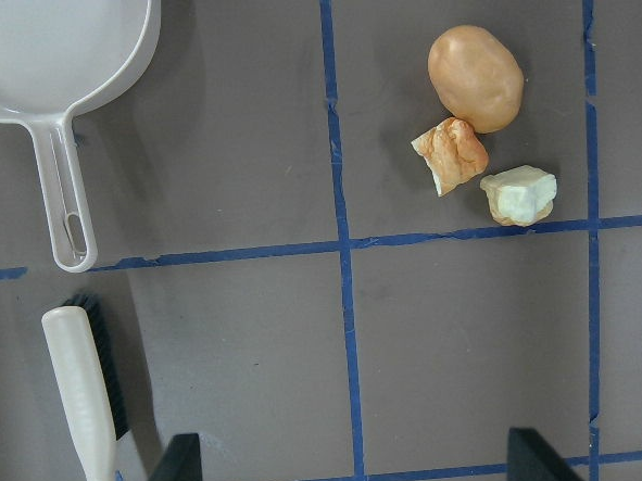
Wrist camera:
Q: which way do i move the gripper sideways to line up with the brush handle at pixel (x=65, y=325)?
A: left
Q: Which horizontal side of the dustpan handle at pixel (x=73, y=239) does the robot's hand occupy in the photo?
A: right
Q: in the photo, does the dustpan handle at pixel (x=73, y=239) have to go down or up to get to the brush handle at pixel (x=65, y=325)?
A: down
